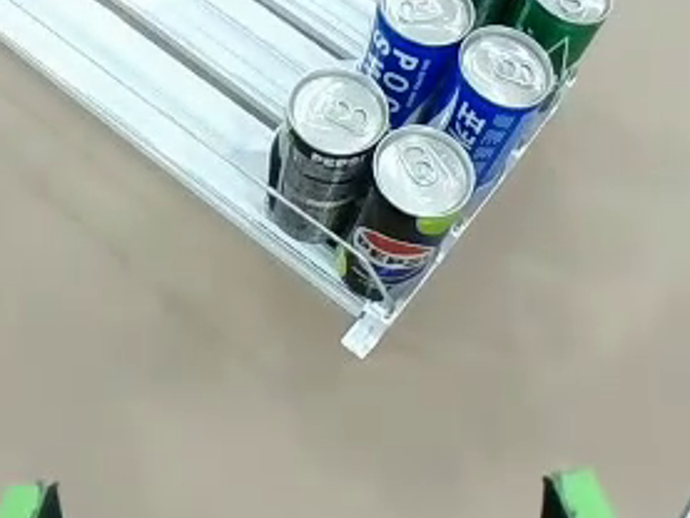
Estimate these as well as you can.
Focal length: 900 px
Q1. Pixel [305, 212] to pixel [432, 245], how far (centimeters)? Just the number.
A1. 7.7

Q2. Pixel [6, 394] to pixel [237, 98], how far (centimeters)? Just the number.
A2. 24.2

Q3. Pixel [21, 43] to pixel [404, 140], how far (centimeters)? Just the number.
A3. 28.8

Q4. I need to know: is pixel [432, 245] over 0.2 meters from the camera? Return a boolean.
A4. True

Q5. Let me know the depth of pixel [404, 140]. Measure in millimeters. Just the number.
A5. 444

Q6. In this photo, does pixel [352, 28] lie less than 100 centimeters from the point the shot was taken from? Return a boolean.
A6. True

